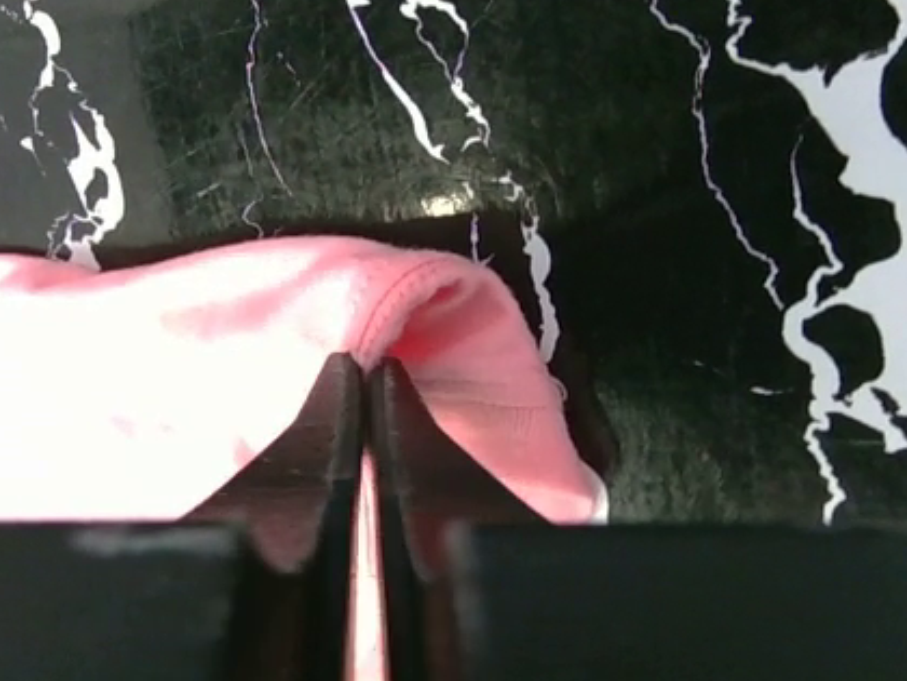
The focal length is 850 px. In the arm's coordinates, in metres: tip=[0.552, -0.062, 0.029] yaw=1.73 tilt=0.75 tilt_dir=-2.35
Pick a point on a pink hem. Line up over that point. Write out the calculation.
Pink hem: at (495, 329)
Going straight down, the gripper lands at: (407, 341)
Error right in the picture ≈ 0.021 m
Error up in the picture ≈ 0.009 m
Picture right, in the arm's axes = (cos(yaw), sin(yaw)) = (cos(1.73), sin(1.73)) = (-0.159, 0.987)
Picture up, in the arm's axes = (-sin(yaw), cos(yaw)) = (-0.987, -0.159)
Move = error right × picture right + error up × picture up = 0.021 × (-0.159, 0.987) + 0.009 × (-0.987, -0.159) = (-0.012, 0.019) m
Target = tip + move = (0.552, -0.062) + (-0.012, 0.019) = (0.540, -0.043) m
Distance to move = √((-0.012)² + 0.019²) = 0.022 m
Lined up before moving (within 0.02 m)? 0.022 ≥ 0.02, so no
